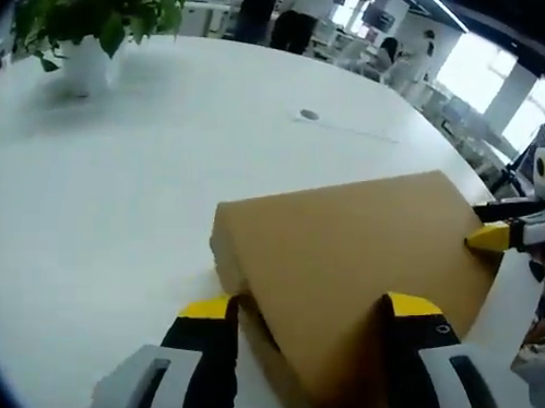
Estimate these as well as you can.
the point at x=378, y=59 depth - 2.359 meters
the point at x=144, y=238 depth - 0.198 meters
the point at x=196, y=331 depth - 0.082 meters
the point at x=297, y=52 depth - 1.973 meters
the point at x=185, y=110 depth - 0.348 meters
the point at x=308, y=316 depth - 0.097 meters
